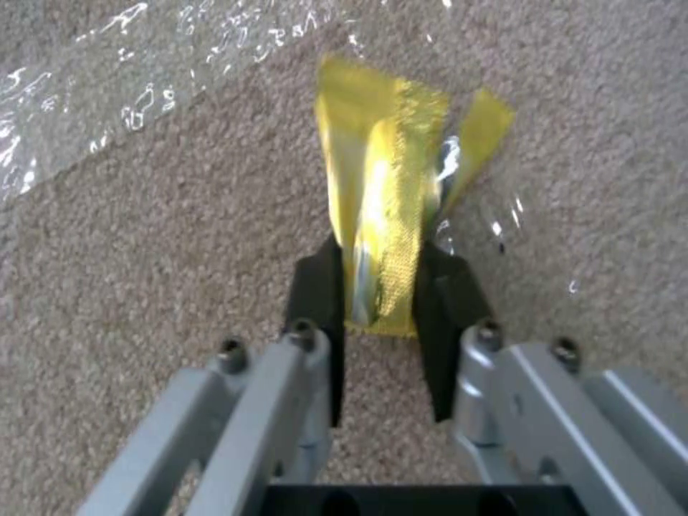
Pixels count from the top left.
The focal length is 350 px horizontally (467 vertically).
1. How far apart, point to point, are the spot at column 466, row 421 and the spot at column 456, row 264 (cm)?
Just about 3.5 cm.
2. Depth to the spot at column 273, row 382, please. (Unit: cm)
7.0 cm, roughly.
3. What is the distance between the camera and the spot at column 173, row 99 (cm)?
I'd say 15.4 cm.
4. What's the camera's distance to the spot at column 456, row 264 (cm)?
That's 10.7 cm.
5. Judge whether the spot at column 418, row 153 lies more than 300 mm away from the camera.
no
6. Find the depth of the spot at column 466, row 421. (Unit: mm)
I'd say 89 mm.
